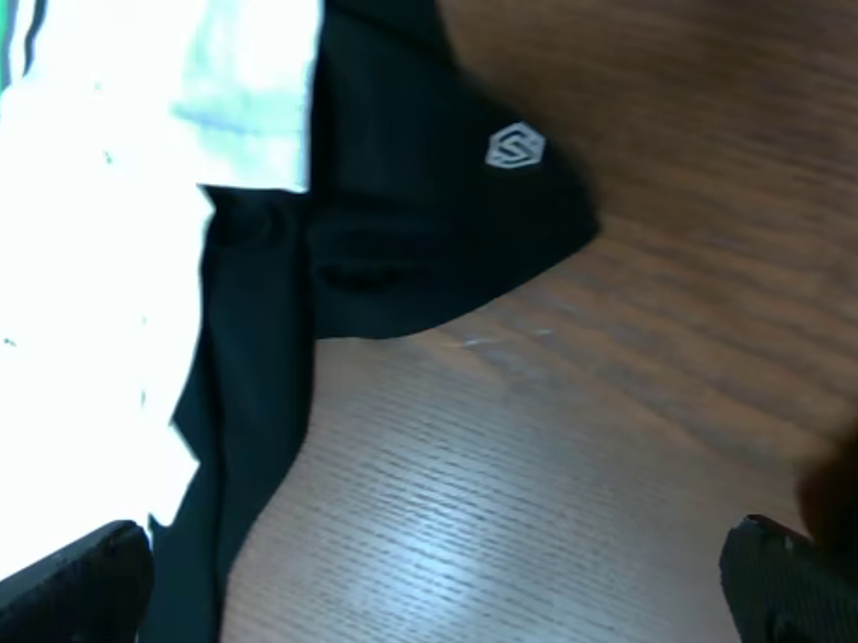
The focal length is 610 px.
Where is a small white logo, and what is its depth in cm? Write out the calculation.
Location: (515, 142)
Edges: (490, 140), (541, 153)
Apparent size = sqrt((541 - 490)**2 + (153 - 140)**2) = 53 px
Real size ~ 1.8 cm
Distance from the camera = focal length * real size / apparent size = 610 * 1.8 / 53 = 20.7 cm
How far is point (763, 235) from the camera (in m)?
0.21
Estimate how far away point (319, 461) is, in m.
0.24
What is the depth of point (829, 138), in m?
0.20
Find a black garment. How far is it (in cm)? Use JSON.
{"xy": [362, 259], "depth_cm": 21.4}
